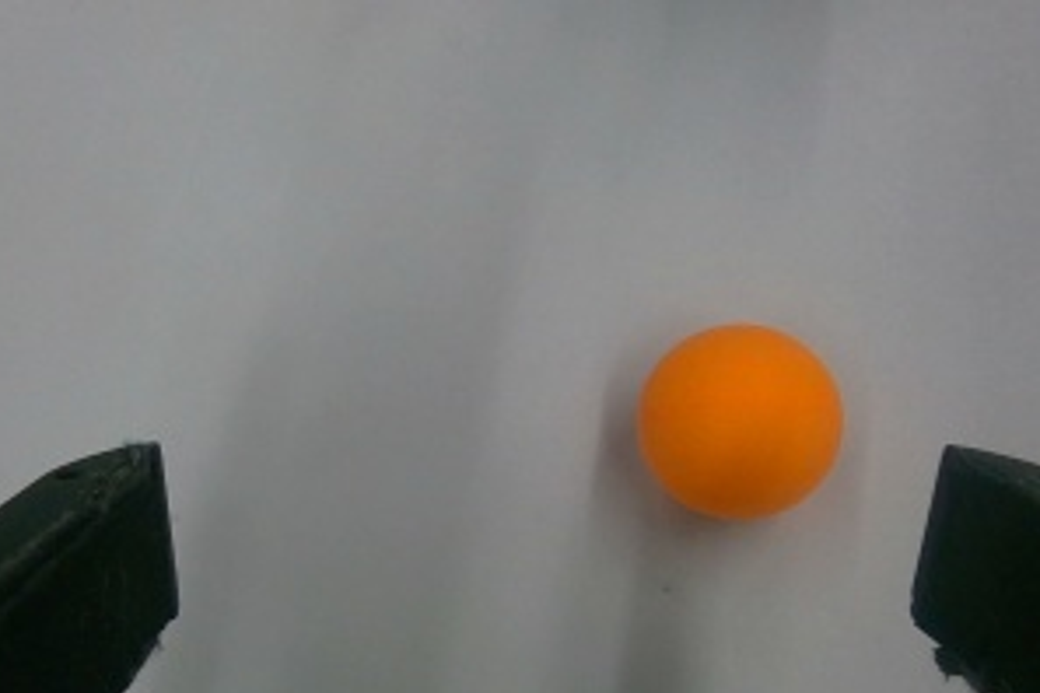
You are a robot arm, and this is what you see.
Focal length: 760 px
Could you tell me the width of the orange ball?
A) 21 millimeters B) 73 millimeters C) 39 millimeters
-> C
